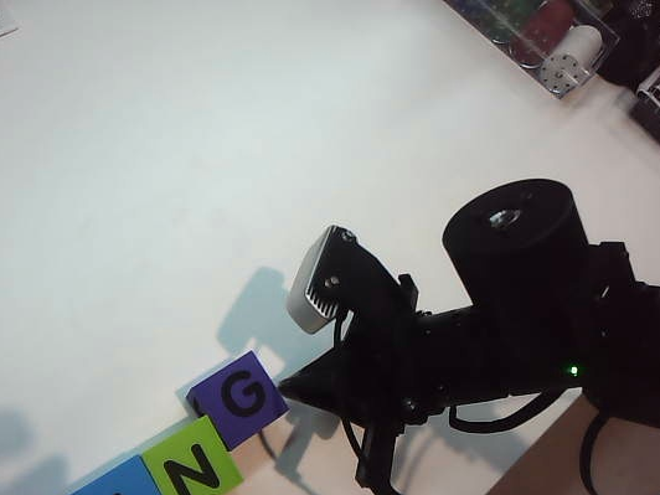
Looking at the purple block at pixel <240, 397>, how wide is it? I'd put it at 0.049 m.
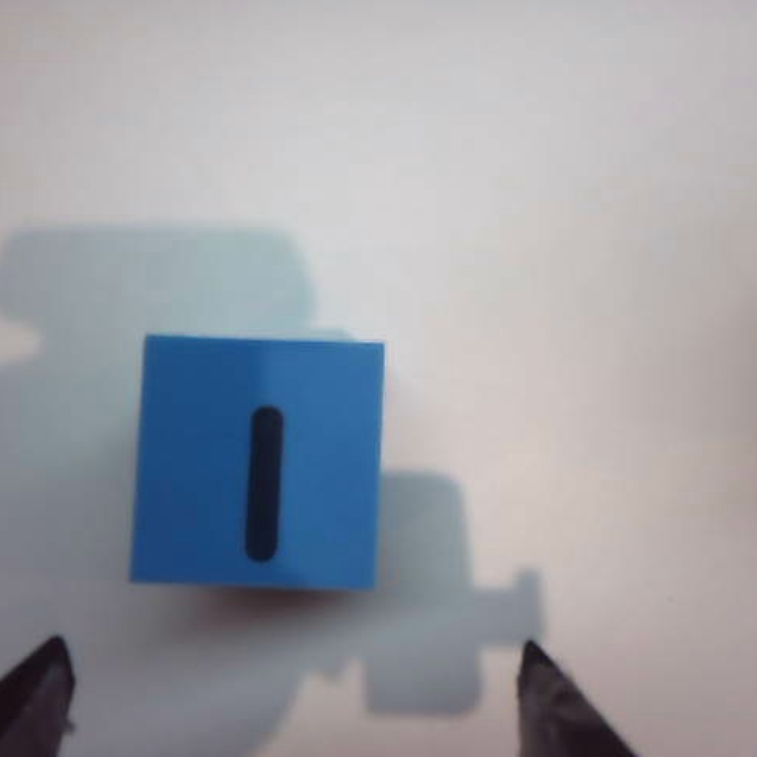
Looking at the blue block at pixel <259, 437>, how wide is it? I'd put it at 0.049 m.
